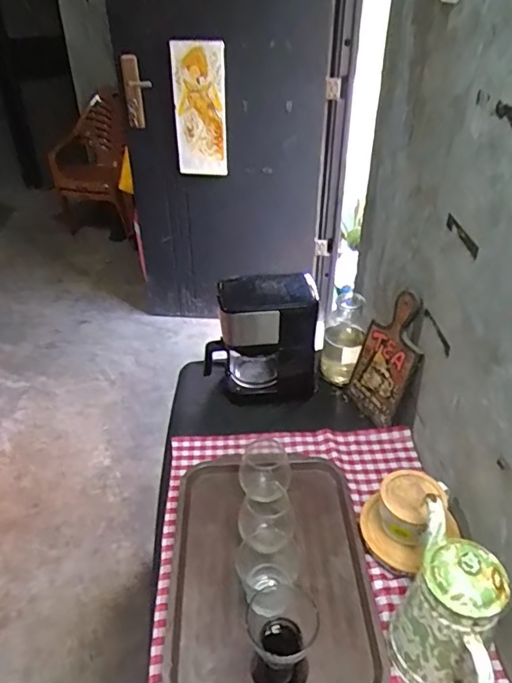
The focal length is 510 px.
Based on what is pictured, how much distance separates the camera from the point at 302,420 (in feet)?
3.436

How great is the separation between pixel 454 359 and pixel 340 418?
0.309 m

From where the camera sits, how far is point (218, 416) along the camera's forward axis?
107.9 centimetres

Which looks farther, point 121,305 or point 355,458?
point 121,305

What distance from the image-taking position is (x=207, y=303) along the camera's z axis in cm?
242.8

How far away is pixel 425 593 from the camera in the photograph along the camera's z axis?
61.5 centimetres

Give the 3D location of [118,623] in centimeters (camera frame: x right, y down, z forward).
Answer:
(-36.9, 75.5, 136.1)

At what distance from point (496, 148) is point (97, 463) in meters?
1.589

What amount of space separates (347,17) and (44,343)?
1.817 meters

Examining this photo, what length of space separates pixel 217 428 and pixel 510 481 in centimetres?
56.6

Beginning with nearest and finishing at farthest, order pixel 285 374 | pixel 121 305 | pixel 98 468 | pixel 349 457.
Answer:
pixel 349 457 → pixel 285 374 → pixel 98 468 → pixel 121 305

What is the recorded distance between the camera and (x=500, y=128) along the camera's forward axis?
2.173 ft

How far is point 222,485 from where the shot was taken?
3.012 ft

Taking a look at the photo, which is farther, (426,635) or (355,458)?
(355,458)

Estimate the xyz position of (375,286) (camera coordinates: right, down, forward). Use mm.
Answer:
(285, -131, 1211)

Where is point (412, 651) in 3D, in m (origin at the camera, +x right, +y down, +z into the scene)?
(0.201, 0.398, 0.654)

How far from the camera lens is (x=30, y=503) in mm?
1629

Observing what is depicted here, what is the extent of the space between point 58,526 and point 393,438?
111.2 centimetres

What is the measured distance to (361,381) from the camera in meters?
1.079

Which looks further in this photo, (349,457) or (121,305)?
(121,305)

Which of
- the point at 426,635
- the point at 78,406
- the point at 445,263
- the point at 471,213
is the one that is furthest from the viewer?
the point at 78,406

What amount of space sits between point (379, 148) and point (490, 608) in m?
0.975

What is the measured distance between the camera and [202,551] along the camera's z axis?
32.29 inches
